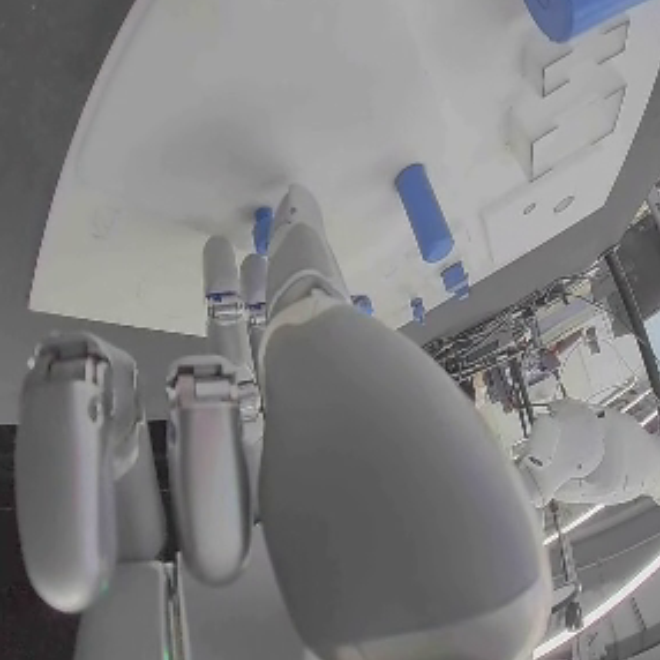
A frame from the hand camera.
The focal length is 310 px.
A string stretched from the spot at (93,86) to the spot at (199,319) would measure 6.7 inches.
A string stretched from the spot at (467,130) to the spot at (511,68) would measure 1.4 inches.
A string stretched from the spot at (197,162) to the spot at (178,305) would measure 4.7 inches.
